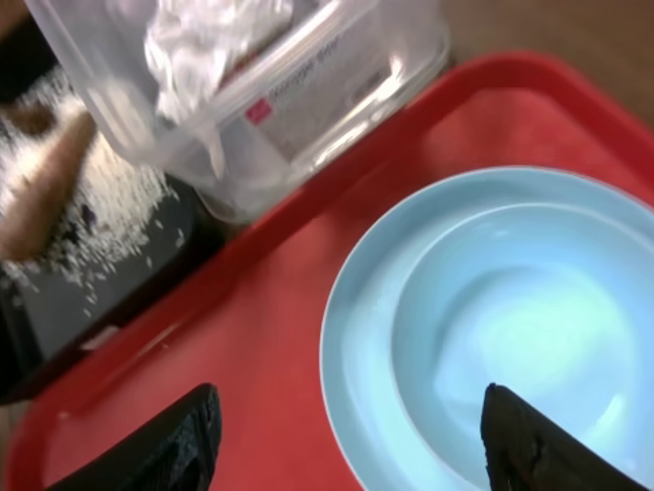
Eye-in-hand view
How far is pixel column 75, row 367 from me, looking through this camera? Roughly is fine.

The camera sees pixel column 75, row 367 at a depth of 28 centimeters.

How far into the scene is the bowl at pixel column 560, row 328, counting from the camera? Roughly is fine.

Seen from the camera, the bowl at pixel column 560, row 328 lies at a depth of 21 centimeters.

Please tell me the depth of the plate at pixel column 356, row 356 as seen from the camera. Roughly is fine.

In camera coordinates, the plate at pixel column 356, row 356 has a depth of 24 centimeters.

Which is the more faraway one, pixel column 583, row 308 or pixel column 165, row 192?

Between pixel column 583, row 308 and pixel column 165, row 192, the one lying at greater depth is pixel column 165, row 192.

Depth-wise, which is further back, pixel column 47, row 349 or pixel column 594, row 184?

Given pixel column 47, row 349 and pixel column 594, row 184, the farther one from the lens is pixel column 47, row 349.

